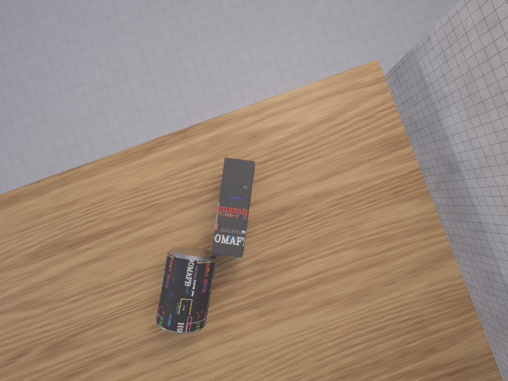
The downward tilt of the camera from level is 87 deg.
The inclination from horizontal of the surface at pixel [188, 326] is 28 deg.
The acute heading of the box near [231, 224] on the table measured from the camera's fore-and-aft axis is 11 deg.
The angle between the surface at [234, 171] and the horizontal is 0 deg.
